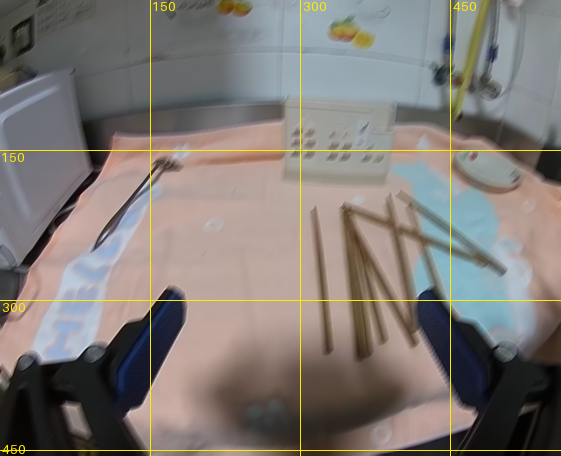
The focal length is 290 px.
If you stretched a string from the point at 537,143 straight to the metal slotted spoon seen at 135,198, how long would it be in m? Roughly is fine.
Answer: approx. 0.91 metres
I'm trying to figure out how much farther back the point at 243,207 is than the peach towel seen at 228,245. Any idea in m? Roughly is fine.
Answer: approx. 0.07 metres
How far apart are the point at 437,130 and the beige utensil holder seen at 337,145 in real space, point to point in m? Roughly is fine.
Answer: approx. 0.33 metres
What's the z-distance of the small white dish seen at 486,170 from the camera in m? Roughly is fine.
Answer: approx. 0.56 metres
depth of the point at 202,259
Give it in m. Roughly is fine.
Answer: approx. 0.35 metres
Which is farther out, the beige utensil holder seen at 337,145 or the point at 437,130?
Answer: the point at 437,130
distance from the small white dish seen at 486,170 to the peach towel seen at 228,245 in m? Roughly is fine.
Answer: approx. 0.62 metres
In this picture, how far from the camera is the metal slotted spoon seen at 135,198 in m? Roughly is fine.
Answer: approx. 0.44 metres
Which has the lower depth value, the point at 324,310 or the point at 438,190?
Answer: the point at 324,310
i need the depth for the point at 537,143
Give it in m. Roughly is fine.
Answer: approx. 0.48 metres
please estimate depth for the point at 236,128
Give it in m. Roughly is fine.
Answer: approx. 0.56 metres
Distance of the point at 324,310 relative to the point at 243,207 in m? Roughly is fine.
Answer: approx. 0.22 metres
